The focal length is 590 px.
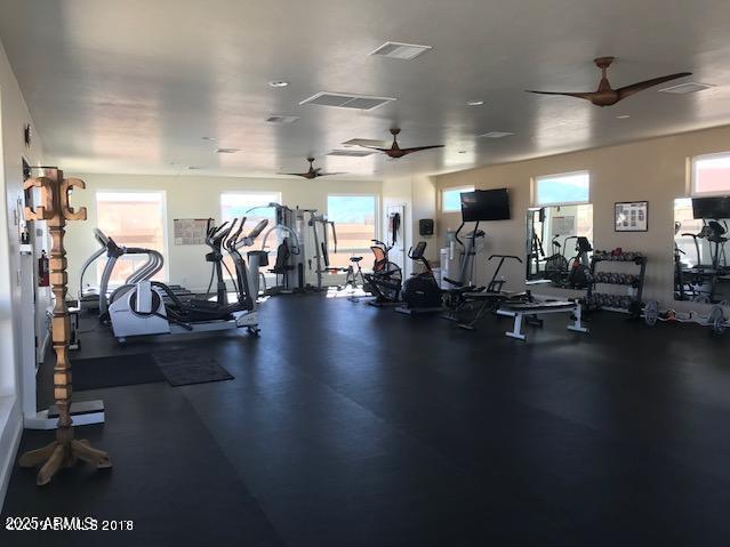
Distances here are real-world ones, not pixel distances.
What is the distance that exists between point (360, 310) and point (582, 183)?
4.03m

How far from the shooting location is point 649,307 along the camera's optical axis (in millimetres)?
7562

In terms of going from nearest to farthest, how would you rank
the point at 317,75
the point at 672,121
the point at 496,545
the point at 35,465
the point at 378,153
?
the point at 496,545 < the point at 35,465 < the point at 317,75 < the point at 672,121 < the point at 378,153

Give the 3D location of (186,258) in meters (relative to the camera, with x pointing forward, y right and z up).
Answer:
(12.05, -3.62, 0.30)

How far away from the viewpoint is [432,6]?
3320 mm

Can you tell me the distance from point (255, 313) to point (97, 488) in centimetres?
441

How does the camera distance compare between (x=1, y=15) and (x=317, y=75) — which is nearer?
(x=1, y=15)

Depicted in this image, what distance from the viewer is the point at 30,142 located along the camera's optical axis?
5.69m

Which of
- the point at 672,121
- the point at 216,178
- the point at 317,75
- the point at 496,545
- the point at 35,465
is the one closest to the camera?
the point at 496,545

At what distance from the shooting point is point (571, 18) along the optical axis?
3.56 meters

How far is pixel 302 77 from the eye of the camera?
4759 millimetres

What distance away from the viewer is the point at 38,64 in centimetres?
432

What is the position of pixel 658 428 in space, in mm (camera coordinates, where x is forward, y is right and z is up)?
(3608, 1785, -944)

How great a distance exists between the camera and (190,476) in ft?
9.63

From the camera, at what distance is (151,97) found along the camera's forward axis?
5.34m

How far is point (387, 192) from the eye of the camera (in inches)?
545

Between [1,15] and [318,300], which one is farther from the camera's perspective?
[318,300]

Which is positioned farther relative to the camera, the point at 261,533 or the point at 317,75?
the point at 317,75

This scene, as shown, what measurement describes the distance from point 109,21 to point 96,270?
887 cm

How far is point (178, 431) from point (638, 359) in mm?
4201

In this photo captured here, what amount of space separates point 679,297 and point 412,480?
647 cm

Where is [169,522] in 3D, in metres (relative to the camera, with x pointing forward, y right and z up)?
(2.47, -0.82, -1.04)

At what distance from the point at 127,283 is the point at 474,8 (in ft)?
17.2
